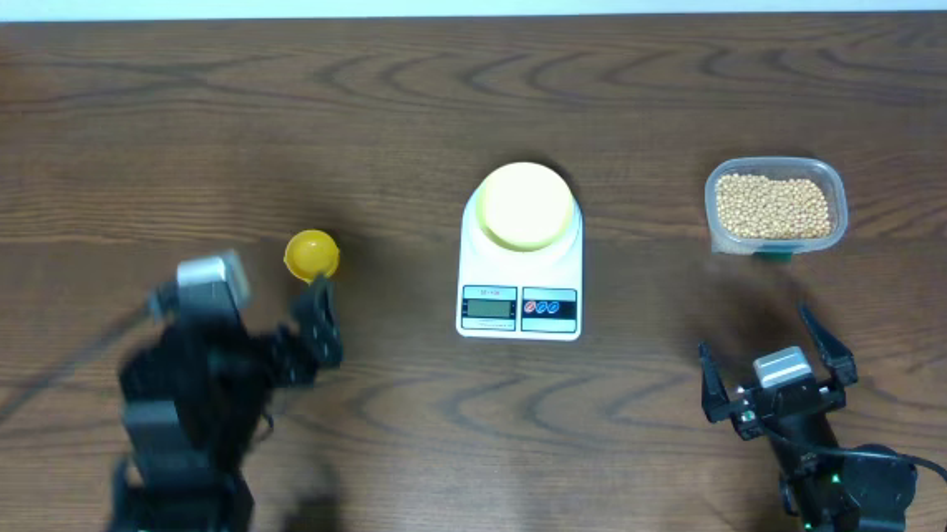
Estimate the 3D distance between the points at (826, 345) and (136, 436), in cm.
58.3
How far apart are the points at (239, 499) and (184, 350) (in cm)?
10.9
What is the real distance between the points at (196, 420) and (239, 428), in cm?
6.5
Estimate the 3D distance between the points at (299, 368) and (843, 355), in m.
0.480
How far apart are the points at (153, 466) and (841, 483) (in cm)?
51.2
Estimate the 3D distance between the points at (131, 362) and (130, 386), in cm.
2.2
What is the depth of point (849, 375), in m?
0.709
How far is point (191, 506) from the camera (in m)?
0.543
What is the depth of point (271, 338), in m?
0.594
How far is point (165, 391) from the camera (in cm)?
48.7
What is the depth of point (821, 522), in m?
0.655
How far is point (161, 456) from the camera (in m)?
0.497
